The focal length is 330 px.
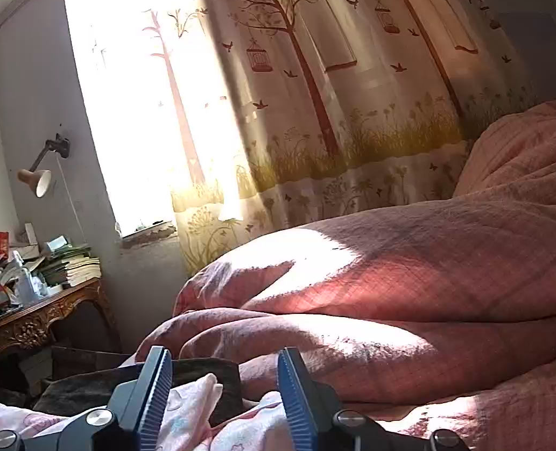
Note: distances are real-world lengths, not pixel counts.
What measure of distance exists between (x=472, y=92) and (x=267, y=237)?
39.39 inches

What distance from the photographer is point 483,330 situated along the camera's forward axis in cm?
23.2

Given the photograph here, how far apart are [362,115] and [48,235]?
147.3 cm

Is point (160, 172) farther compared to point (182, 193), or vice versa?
point (160, 172)

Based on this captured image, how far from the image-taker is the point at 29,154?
4.302ft

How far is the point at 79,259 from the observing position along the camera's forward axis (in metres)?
1.187

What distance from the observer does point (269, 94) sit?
1064 millimetres

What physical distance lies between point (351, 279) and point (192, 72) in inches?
39.68

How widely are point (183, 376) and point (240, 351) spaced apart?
82mm

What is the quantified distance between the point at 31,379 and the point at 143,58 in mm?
1405

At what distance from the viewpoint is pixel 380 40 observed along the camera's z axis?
2.995 ft

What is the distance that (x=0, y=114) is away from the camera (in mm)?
1332

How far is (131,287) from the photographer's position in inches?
50.42

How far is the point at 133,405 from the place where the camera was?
7.1cm

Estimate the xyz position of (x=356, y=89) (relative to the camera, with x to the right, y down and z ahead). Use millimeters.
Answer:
(266, -448, 1004)

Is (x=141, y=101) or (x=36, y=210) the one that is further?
(x=36, y=210)

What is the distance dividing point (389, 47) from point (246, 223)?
760mm

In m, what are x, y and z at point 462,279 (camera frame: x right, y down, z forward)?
(0.159, 0.039, 0.247)

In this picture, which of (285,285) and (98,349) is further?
(98,349)

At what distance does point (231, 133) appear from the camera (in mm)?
1057

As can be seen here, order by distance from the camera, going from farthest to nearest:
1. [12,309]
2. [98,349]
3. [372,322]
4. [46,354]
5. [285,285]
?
[98,349] → [46,354] → [12,309] → [285,285] → [372,322]

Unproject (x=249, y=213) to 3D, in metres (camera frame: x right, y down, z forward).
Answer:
(-0.091, -0.040, 1.069)

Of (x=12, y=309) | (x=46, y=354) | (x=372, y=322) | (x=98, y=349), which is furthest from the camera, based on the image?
(x=98, y=349)
